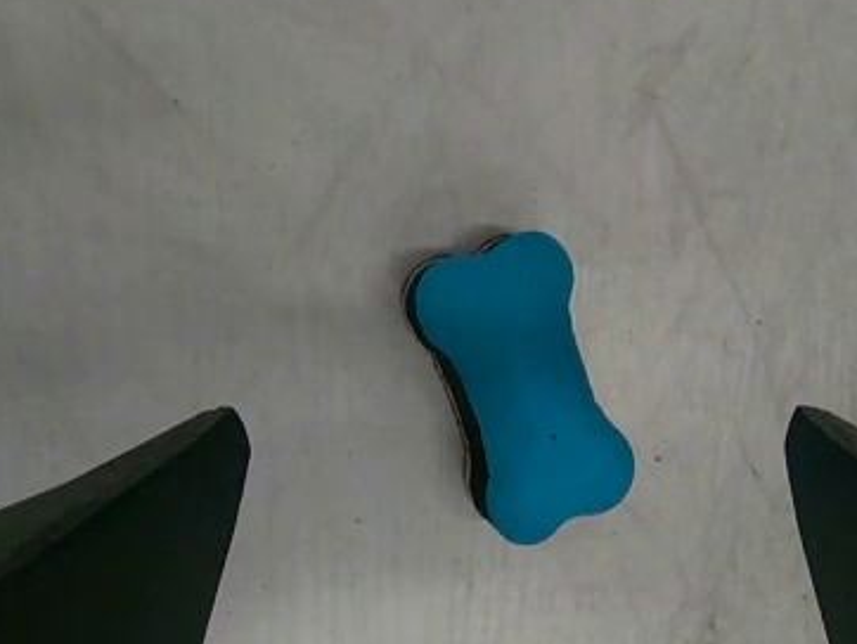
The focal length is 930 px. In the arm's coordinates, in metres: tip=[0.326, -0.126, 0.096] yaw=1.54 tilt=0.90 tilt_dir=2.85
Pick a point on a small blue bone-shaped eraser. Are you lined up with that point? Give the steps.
Small blue bone-shaped eraser: at (488, 308)
Where the gripper would land if it went straight down: (412, 383)
Offset right in the image ≈ 0.014 m
Offset up in the image ≈ 0.018 m
Image right, in the arm's axes = (cos(yaw), sin(yaw)) = (cos(1.54), sin(1.54)) = (0.031, 1.000)
Image up, in the arm's axes = (-sin(yaw), cos(yaw)) = (-1.000, 0.031)
Move = offset right × image right + offset up × image up = 0.014 × (0.031, 1.000) + 0.018 × (-1.000, 0.031) = (-0.018, 0.015) m
New position = tip + move = (0.326, -0.126) + (-0.018, 0.015) = (0.308, -0.111) m
Length of the move = √((-0.018)² + 0.015²) = 0.023 m
Lined up (within 0.02 m)? 0.023 ≥ 0.02, so no
